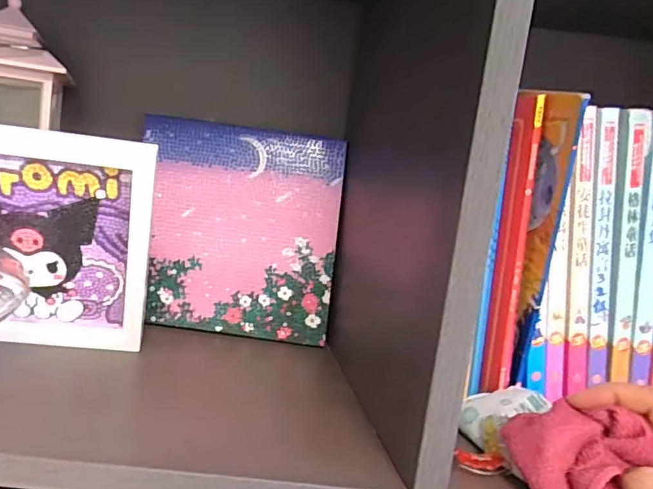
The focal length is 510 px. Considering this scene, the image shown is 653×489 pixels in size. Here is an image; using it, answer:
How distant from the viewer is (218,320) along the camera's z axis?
18.49 inches

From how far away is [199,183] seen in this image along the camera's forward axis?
476mm

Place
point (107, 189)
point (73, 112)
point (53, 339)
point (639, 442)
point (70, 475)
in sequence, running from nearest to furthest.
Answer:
point (70, 475), point (639, 442), point (107, 189), point (53, 339), point (73, 112)

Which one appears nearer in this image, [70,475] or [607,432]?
[70,475]

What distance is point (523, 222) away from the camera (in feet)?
1.223

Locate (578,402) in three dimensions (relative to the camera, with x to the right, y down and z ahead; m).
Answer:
(0.136, 0.087, 0.314)

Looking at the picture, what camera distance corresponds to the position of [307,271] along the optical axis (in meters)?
0.487

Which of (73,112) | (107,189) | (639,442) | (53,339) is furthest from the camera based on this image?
(73,112)

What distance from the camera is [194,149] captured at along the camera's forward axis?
478mm

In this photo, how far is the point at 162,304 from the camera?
46.2cm

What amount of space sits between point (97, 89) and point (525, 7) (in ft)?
1.269

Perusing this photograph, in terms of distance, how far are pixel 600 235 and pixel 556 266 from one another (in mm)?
37

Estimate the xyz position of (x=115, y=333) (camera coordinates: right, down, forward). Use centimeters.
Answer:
(-16.9, 7.1, 38.9)

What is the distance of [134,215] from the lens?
1.095 feet

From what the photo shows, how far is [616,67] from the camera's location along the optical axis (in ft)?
1.978

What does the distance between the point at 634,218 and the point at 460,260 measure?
0.219 meters

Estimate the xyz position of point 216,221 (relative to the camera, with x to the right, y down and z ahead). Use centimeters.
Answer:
(-10.6, -2.2, 47.6)

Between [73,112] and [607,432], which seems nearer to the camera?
[607,432]

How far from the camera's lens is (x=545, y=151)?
367 millimetres

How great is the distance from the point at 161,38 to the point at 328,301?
11.96 inches

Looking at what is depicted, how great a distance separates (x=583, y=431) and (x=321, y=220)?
265mm

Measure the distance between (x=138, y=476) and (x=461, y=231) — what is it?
20.6 cm

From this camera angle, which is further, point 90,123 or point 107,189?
point 90,123
